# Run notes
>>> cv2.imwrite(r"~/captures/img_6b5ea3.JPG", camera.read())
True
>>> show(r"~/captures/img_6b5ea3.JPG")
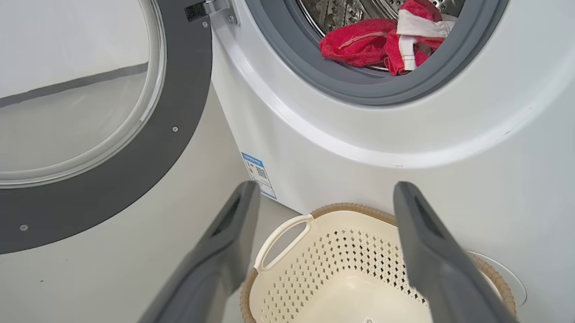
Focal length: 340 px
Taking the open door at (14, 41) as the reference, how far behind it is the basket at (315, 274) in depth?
Approx. 16.7 cm

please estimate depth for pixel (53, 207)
Approx. 40.4 cm

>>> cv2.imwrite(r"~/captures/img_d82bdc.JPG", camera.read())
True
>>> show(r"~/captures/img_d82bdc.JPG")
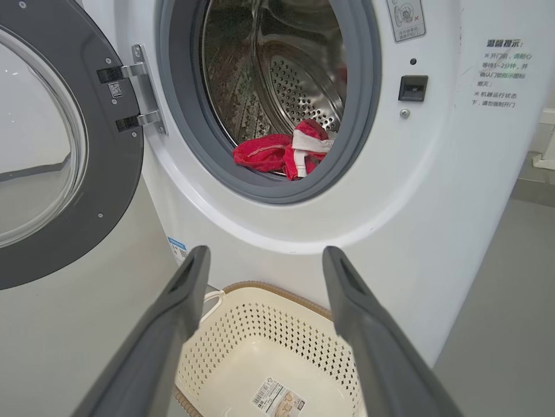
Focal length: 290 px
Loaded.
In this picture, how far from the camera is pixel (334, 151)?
Approx. 33.6 cm

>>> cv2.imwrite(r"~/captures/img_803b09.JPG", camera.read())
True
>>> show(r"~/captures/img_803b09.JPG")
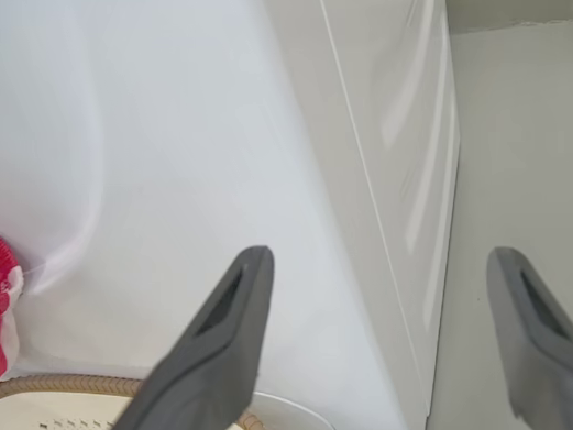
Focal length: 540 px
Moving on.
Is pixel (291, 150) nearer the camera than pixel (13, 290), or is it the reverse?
Pixel (291, 150)

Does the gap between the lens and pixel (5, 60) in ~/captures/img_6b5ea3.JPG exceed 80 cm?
No

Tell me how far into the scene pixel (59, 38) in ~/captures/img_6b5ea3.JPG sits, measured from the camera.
Approx. 39.3 cm

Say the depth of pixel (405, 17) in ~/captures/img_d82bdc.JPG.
Approx. 24.1 cm

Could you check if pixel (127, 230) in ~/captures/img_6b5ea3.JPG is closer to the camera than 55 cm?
No

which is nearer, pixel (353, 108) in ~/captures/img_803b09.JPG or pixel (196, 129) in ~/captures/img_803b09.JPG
Pixel (196, 129) in ~/captures/img_803b09.JPG

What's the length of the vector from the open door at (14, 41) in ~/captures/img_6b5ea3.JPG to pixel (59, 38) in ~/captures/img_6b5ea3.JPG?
Approx. 4.3 cm

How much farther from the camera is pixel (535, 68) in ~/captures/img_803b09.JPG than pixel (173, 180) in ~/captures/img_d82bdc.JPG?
22.1 cm

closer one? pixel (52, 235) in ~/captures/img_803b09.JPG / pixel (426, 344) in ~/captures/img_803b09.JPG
Pixel (52, 235) in ~/captures/img_803b09.JPG

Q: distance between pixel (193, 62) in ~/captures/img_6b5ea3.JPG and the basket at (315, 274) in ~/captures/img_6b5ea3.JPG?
Approx. 36.5 cm

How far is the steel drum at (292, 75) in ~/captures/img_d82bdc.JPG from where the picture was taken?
Approx. 67.3 cm

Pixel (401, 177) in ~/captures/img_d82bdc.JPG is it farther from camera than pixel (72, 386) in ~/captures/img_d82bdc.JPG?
No

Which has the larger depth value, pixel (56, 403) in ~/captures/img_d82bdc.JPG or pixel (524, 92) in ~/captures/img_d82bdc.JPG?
Pixel (56, 403) in ~/captures/img_d82bdc.JPG

